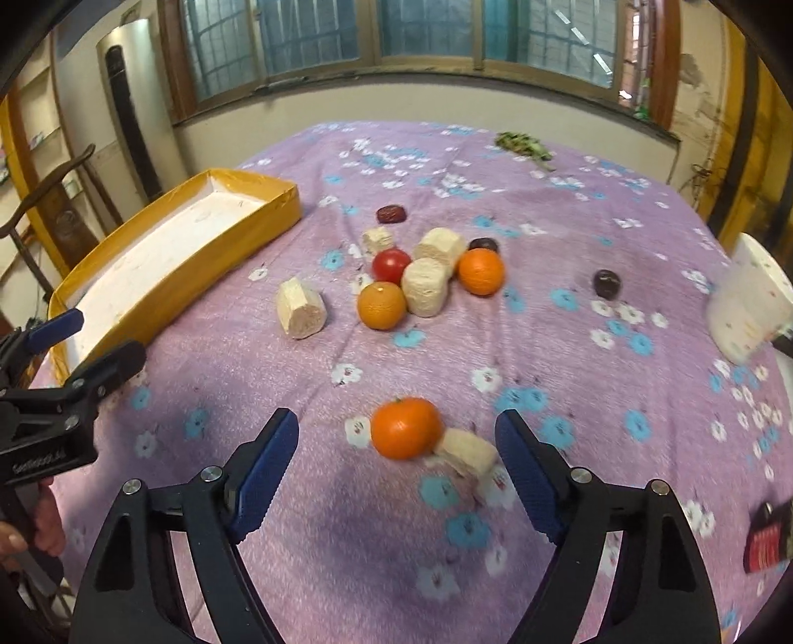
1. open gripper how much for the pale chunk @ <298, 305>? Give it in cm.
My estimate is 3.2 cm.
2. Give the depth of the pale chunk @ <298, 305> relative to the camera. Give it in cm.
Somewhere near 18.5 cm.
